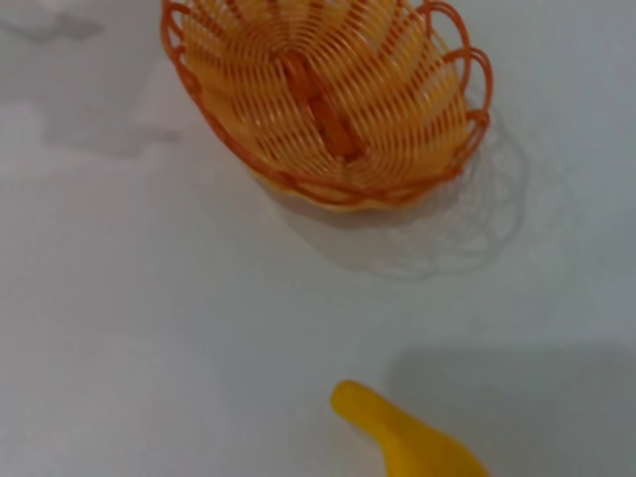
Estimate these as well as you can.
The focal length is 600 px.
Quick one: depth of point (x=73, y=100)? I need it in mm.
Approximately 316 mm
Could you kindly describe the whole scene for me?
A woven basket with a looped, darker orange rim sits near the top of a plain, light-coloured surface. A smooth yellow object with a narrow, rounded end is partly visible at the bottom. Soft shadows fall across the surface.
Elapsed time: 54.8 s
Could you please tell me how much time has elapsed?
54.8 seconds
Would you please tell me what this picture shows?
It shows an orange and tan woven basket on a pale surface, with part of a smooth yellow object at the bottom edge.
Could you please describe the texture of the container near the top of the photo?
It has a woven, wicker-like texture with ribs running through the weave.
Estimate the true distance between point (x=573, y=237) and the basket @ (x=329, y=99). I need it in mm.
Approximately 133 mm
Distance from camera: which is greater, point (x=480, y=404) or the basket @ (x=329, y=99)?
The basket @ (x=329, y=99)
